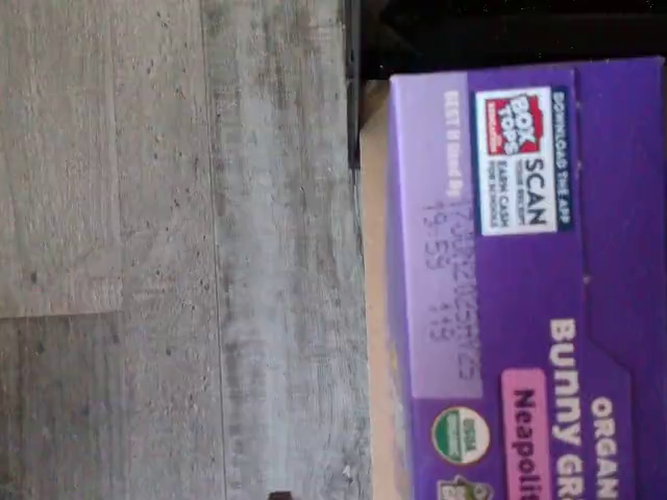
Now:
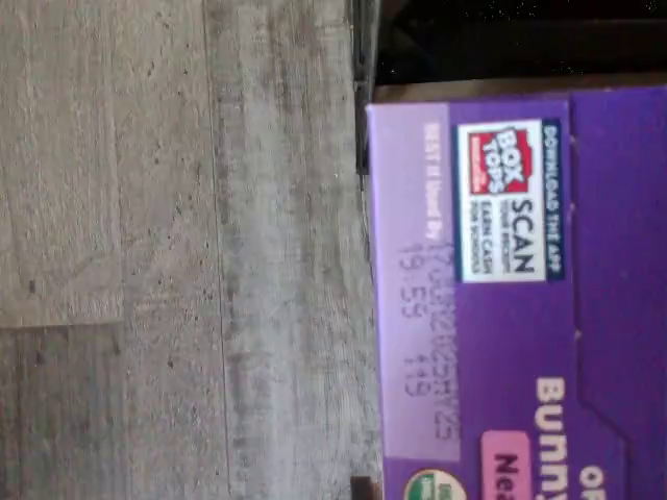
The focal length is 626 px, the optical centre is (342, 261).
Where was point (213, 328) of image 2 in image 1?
[209, 317]
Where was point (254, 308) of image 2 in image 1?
[250, 298]
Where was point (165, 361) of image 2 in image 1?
[163, 350]
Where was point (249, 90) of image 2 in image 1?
[245, 87]
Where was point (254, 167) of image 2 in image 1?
[250, 161]
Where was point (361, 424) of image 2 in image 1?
[353, 410]
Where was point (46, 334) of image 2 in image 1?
[47, 324]
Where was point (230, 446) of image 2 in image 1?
[226, 432]
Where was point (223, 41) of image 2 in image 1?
[220, 40]
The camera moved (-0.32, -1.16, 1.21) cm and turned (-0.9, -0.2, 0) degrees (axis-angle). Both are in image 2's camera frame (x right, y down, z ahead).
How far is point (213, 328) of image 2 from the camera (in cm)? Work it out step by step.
In image 1: (209, 317)
Lens distortion: small
Corrected for the turn = (209, 317) rotated by (0.9, 0.2, 0) degrees = (211, 307)
Parallax in y = 307 - 328 = -21 px
Pixels from centre = 307 - 261 = 46 px
Depth = (focal length * move down - pixels from centre * move ahead) / parallax = (626 * (-1.16) - 46 * 1.21) / (-21) = (-726.16 - 55.66) / (-21) = -781.82 / (-21) = 37.2 cm
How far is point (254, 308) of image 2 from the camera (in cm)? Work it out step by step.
In image 1: (250, 298)
Lens distortion: small
Corrected for the turn = (250, 298) rotated by (0.9, 0.2, 0) degrees = (252, 288)
Parallax in y = 288 - 308 = -20 px
Pixels from centre = 288 - 261 = 27 px
Depth = (focal length * move down - pixels from centre * move ahead) / parallax = (626 * (-1.16) - 27 * 1.21) / (-20) = (-726.16 - 32.67) / (-20) = -758.83 / (-20) = 37.9 cm
